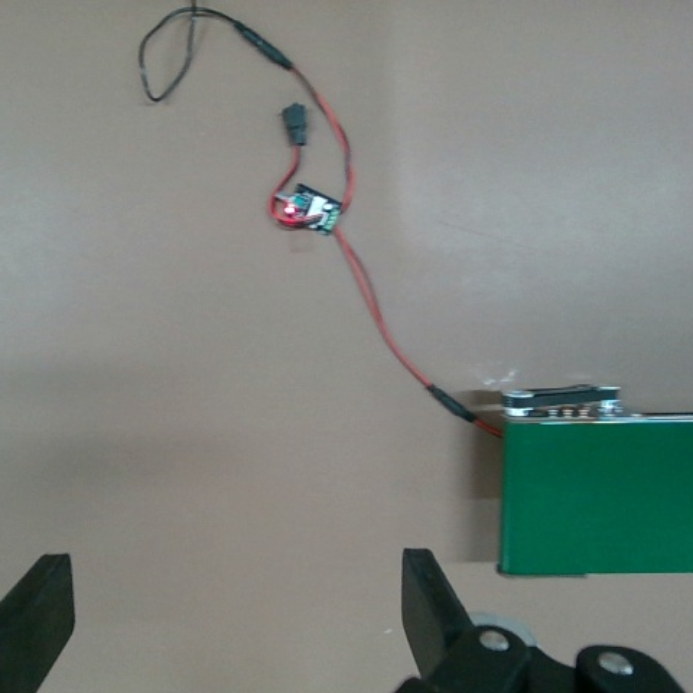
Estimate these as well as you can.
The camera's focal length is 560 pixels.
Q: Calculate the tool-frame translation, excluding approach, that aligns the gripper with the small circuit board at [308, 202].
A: Right: 4.1 cm, then up: 17.6 cm
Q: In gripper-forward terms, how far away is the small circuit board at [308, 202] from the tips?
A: 40.6 cm
